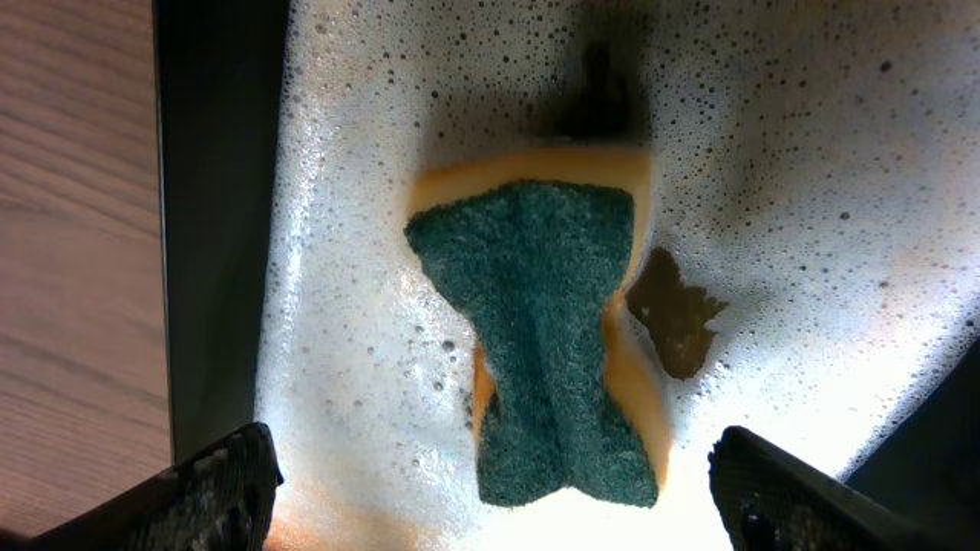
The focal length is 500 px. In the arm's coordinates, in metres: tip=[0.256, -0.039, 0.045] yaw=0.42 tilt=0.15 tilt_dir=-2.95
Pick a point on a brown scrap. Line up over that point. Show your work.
Brown scrap: at (672, 312)
Going straight down, the gripper lands at: (496, 410)
Offset right in the picture ~ 0.041 m
Offset up in the picture ~ 0.008 m
Picture right, in the arm's axes = (cos(yaw), sin(yaw)) = (cos(0.42), sin(0.42)) = (0.913, 0.408)
Picture up, in the arm's axes = (-sin(yaw), cos(yaw)) = (-0.408, 0.913)
Move = offset right * picture right + offset up * picture up = 0.041 * (0.913, 0.408) + 0.008 * (-0.408, 0.913) = (0.034, 0.024) m
Target = tip + move = (0.256, -0.039) + (0.034, 0.024) = (0.290, -0.015) m
Distance to move = sqrt(0.034**2 + 0.024**2) = 0.042 m
Lined up before the move (within 0.02 m)? 0.042 >= 0.02, so no
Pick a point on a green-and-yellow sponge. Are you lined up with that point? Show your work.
Green-and-yellow sponge: at (553, 352)
Going straight down, the gripper lands at: (496, 410)
Offset right in the picture ~ 0.011 m
Offset up in the picture ~ 0.015 m
Picture right, in the arm's axes = (cos(yaw), sin(yaw)) = (cos(0.42), sin(0.42)) = (0.913, 0.408)
Picture up, in the arm's axes = (-sin(yaw), cos(yaw)) = (-0.408, 0.913)
Move = offset right * picture right + offset up * picture up = 0.011 * (0.913, 0.408) + 0.015 * (-0.408, 0.913) = (0.004, 0.018) m
Target = tip + move = (0.256, -0.039) + (0.004, 0.018) = (0.260, -0.021) m
Distance to move = sqrt(0.004**2 + 0.018**2) = 0.018 m
Lined up (within 0.02 m)? 0.018 < 0.02, so yes
